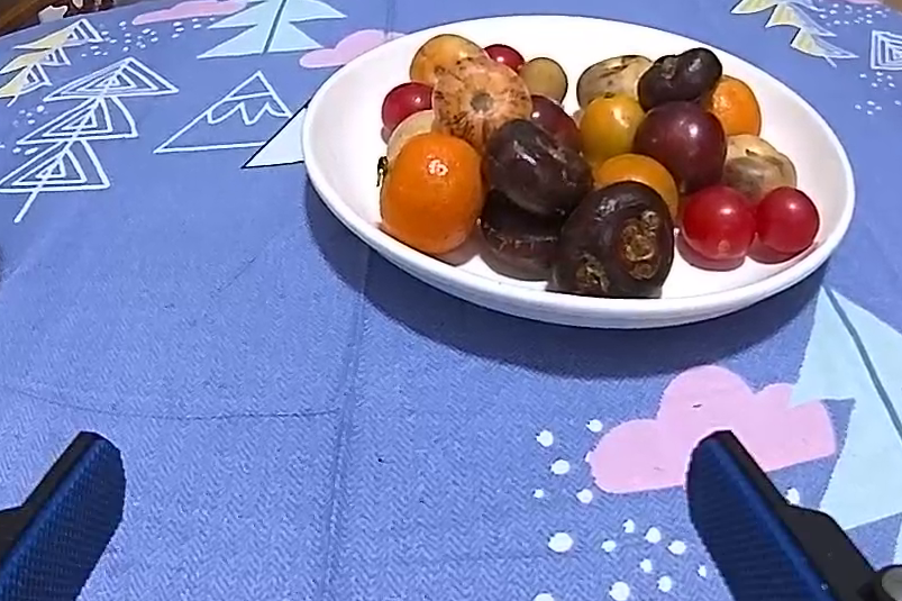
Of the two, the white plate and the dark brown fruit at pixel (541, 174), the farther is the white plate.
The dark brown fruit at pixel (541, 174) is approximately 38 millimeters in width.
